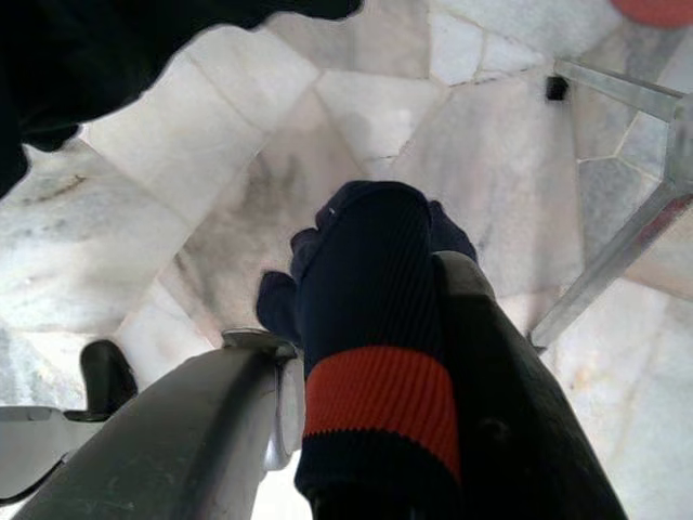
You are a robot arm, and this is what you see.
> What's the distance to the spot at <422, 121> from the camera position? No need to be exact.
Close to 65 centimeters.
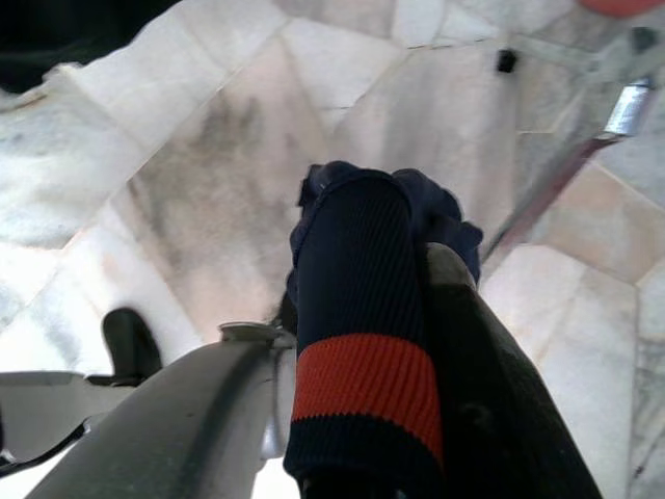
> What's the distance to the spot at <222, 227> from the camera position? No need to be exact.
Close to 66 centimeters.
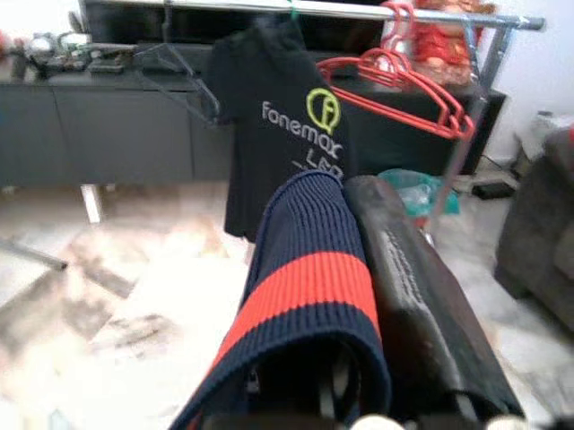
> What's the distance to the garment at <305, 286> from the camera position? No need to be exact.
Close to 8 centimeters.
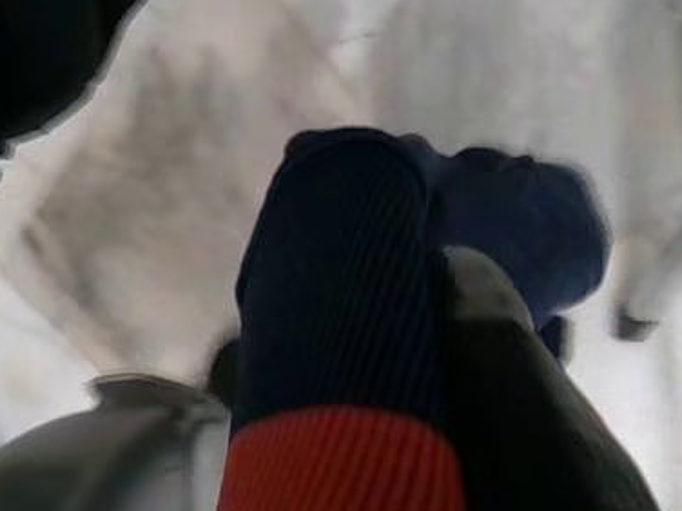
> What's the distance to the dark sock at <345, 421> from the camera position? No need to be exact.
Close to 6 centimeters.
